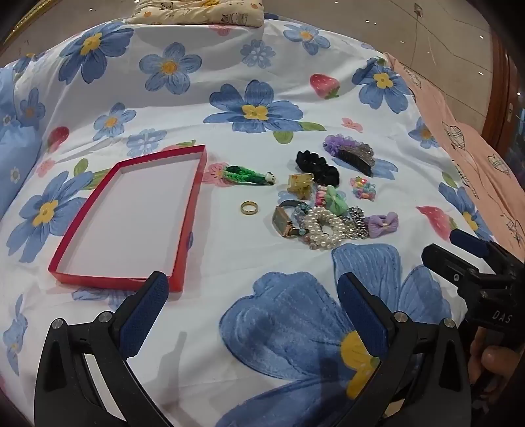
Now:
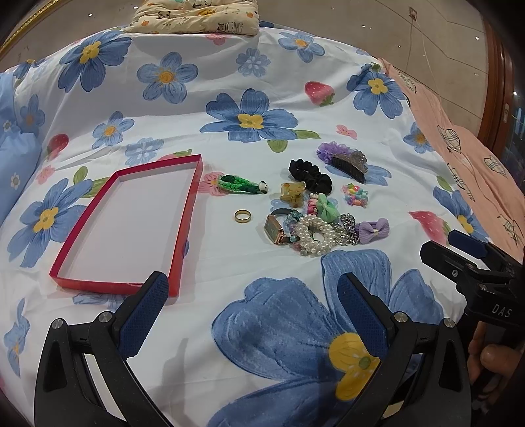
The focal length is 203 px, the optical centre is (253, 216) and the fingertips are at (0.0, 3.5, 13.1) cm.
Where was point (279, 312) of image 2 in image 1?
[290, 308]
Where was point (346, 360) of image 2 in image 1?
[358, 358]
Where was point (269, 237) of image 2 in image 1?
[277, 230]
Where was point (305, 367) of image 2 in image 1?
[317, 366]
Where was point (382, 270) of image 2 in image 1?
[393, 265]
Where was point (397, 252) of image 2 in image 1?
[407, 247]
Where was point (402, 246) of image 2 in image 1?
[411, 241]
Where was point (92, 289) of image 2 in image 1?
[92, 284]
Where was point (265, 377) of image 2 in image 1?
[275, 377]
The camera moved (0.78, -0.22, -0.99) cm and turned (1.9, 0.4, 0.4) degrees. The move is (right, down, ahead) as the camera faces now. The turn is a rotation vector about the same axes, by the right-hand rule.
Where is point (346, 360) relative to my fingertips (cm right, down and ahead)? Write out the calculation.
In image 1: (358, 358)
Lens distortion: too large to triangulate
Depth by eye ≈ 12.7 cm
Right of the camera ≈ 8.0 cm
Down from the camera ≈ 12.3 cm
Offset = (right, down, depth) - fingertips = (8.0, 12.3, 12.7) - (0.0, 3.5, 13.1) = (8.0, 8.8, -0.4) cm
Between the fingers? no
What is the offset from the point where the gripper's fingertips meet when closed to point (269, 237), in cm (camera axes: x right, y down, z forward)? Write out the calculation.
In image 1: (277, 230)
Lens distortion: small
With the camera's turn undone = (277, 230) rotated by (-1.9, -0.4, -0.4) degrees = (276, 237)
Disparity in x = 276 - 269 = 7 px, too small to triangulate
Depth by eye ≈ 25.8 cm
Right of the camera = (x - centre x) · depth / focal length = (269 - 253) · 25.8 / 203 = 2.0 cm
Down from the camera = (y - centre y) · depth / focal length = (237 - 216) · 25.8 / 203 = 2.7 cm
Offset = (right, down, depth) - fingertips = (2.0, 2.7, 25.8) - (0.0, 3.5, 13.1) = (2.0, -0.8, 12.7) cm
Between the fingers? no
